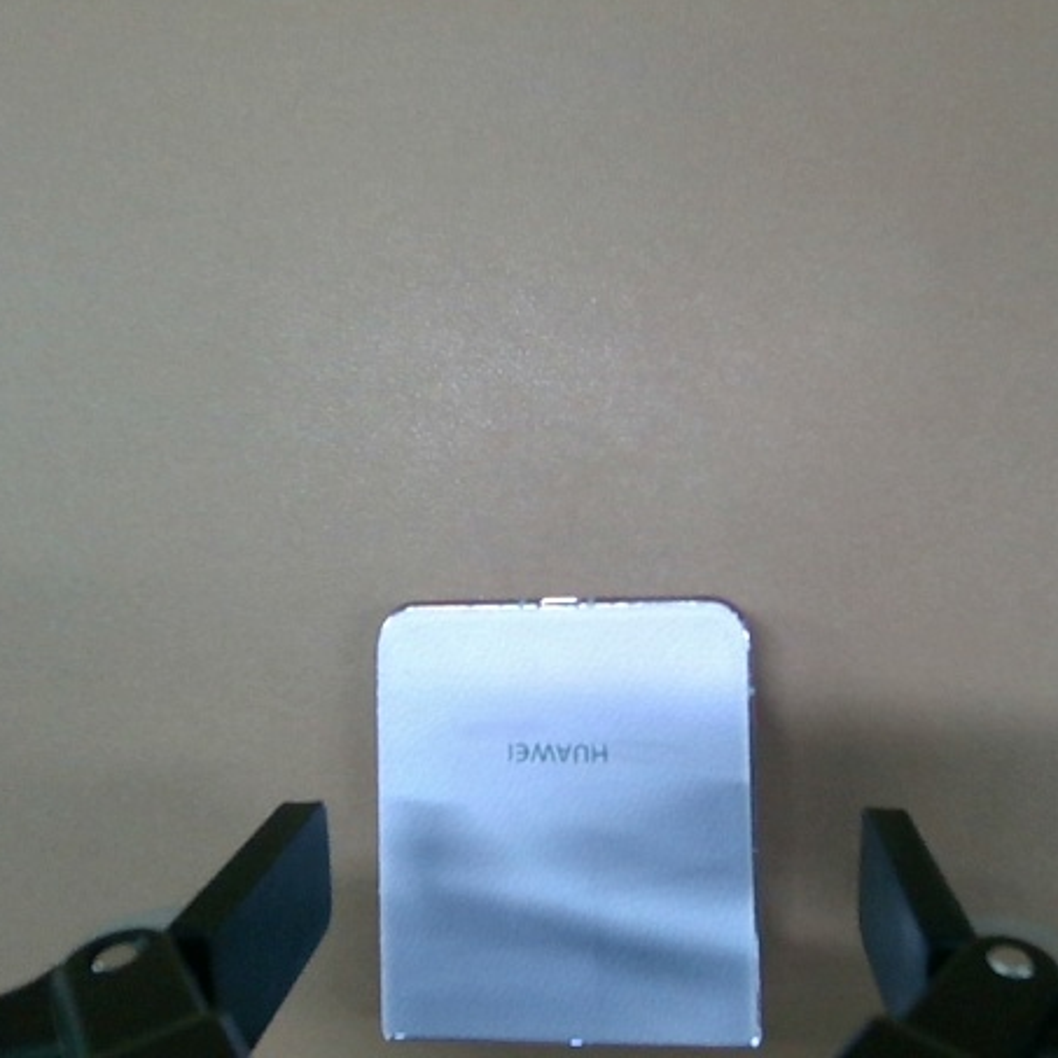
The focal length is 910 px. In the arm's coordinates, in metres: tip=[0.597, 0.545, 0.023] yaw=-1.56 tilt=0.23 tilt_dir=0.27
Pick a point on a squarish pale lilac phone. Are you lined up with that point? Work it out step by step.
Squarish pale lilac phone: pixel (566, 820)
Spot straight below the gripper: (609, 814)
Error right in the picture ≈ -0.009 m
Error up in the picture ≈ -0.001 m
Picture right, in the arm's axes = (cos(yaw), sin(yaw)) = (cos(-1.56), sin(-1.56)) = (0.011, -1.000)
Picture up, in the arm's axes = (-sin(yaw), cos(yaw)) = (1.000, 0.011)
Move = error right · picture right + error up · picture up = -0.009 · (0.011, -1.000) + (-0.001) · (1.000, 0.011) = (-0.001, 0.009) m
New position = tip + move = (0.597, 0.545) + (-0.001, 0.009) = (0.596, 0.554) m
Length of the move = √((-0.001)² + 0.009²) = 0.009 m
Lined up (within 0.02 m)? 0.009 < 0.02, so yes
